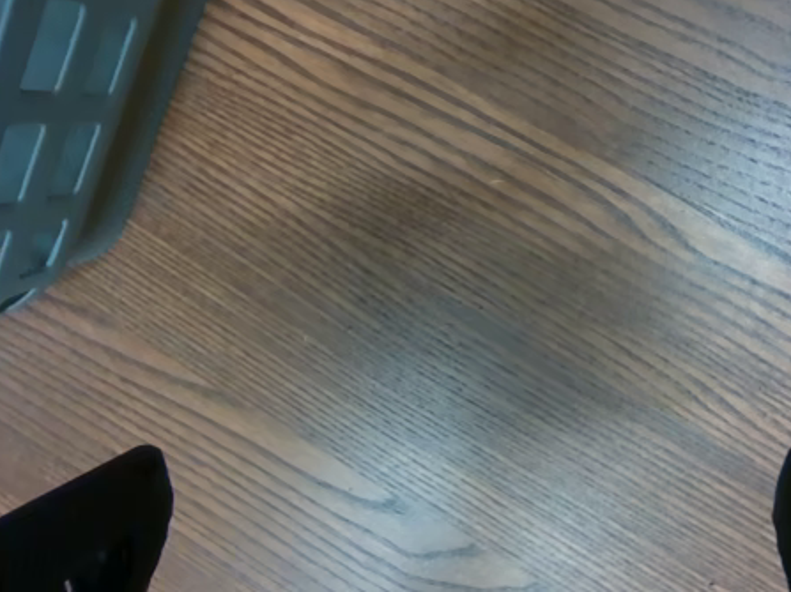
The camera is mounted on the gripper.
How far are the pincers' tips from the grey basket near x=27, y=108? Give it in m. Digits only. -> 0.153
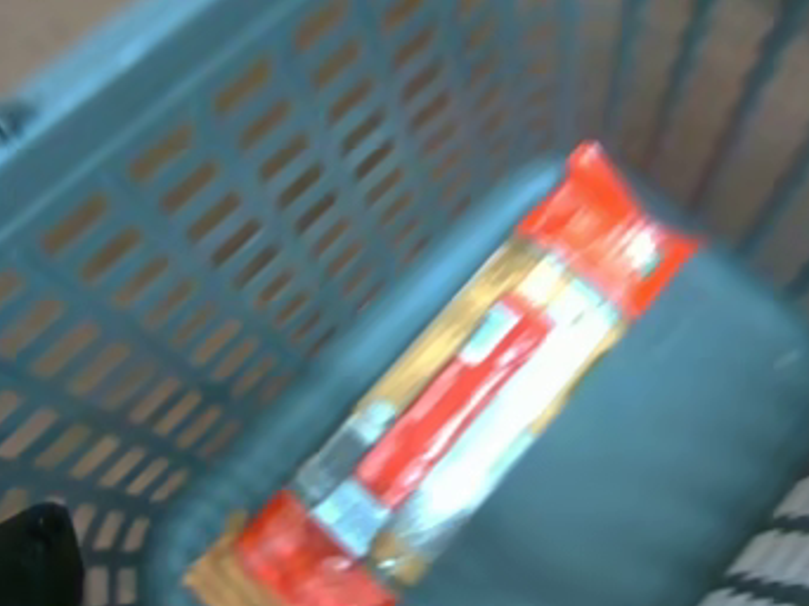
How far are the pincers' tips from the white barcode label near x=353, y=512? Give it in m. Digits only. -> 0.293
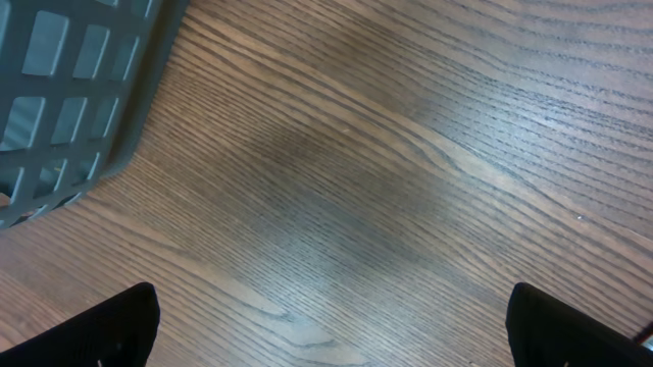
How far are the pincers' tips from the grey plastic basket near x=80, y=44? Give it in m. Digits only. -> 0.160
